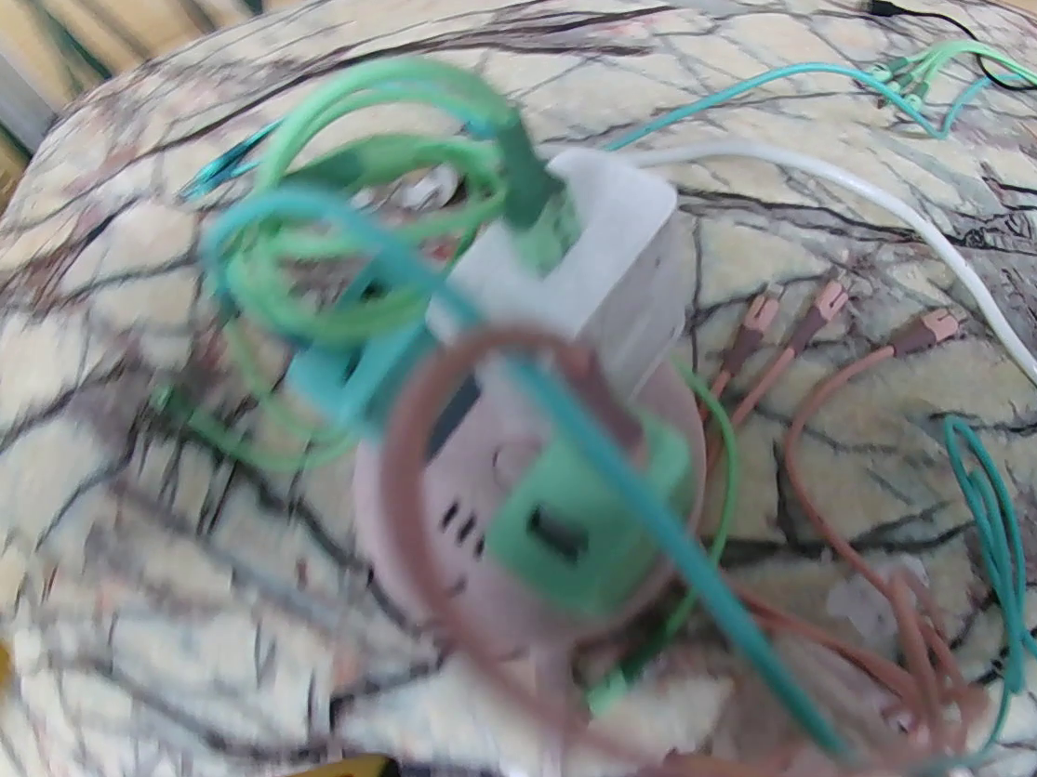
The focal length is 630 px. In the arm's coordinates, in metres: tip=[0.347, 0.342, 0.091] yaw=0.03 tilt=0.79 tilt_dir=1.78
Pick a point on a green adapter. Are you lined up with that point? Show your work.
Green adapter: at (564, 533)
Where the gripper would land, going straight down: (600, 679)
Offset right in the image ≈ 0.000 m
Offset up in the image ≈ 0.035 m
Image right, in the arm's axes = (cos(yaw), sin(yaw)) = (cos(0.03), sin(0.03)) = (1.000, 0.030)
Image up, in the arm's axes = (-sin(yaw), cos(yaw)) = (-0.030, 1.000)
Move = offset right × image right + offset up × image up = 0.000 × (1.000, 0.030) + 0.035 × (-0.030, 1.000) = (-0.001, 0.035) m
Goal = tip + move = (0.347, 0.342) + (-0.001, 0.035) = (0.346, 0.377) m
Distance to move = √((-0.001)² + 0.035²) = 0.035 m
Lined up (within 0.02 m)? 0.035 ≥ 0.02, so no
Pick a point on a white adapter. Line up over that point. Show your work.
White adapter: at (618, 295)
Where the gripper would land, going straight down: (600, 679)
Offset right in the image ≈ 0.012 m
Offset up in the image ≈ 0.081 m
Image right, in the arm's axes = (cos(yaw), sin(yaw)) = (cos(0.03), sin(0.03)) = (1.000, 0.030)
Image up, in the arm's axes = (-sin(yaw), cos(yaw)) = (-0.030, 1.000)
Move = offset right × image right + offset up × image up = 0.012 × (1.000, 0.030) + 0.081 × (-0.030, 1.000) = (0.010, 0.081) m
Goal = tip + move = (0.347, 0.342) + (0.010, 0.081) = (0.357, 0.423) m
Distance to move = √(0.010² + 0.081²) = 0.082 m
Lined up before the move (within 0.02 m)? 0.082 ≥ 0.02, so no
